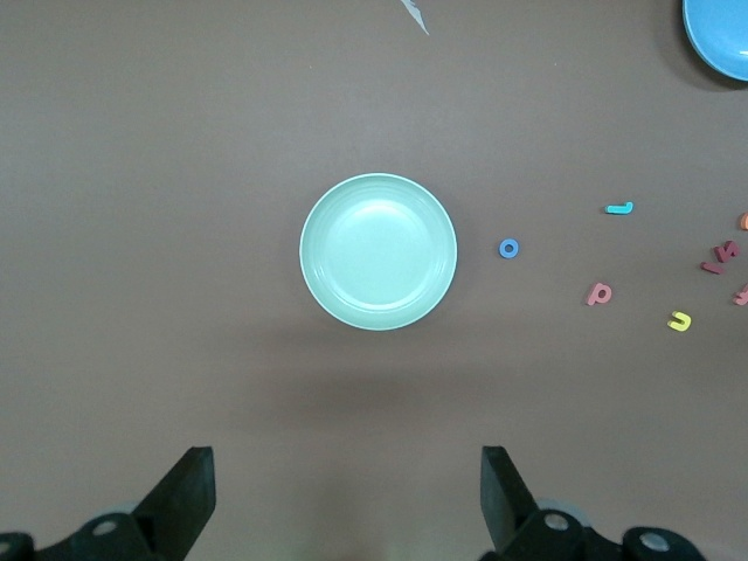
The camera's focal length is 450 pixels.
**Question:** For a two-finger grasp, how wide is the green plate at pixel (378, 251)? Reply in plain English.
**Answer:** 19.7 cm wide.

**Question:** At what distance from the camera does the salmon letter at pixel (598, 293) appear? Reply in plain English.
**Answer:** That's 59.9 cm.

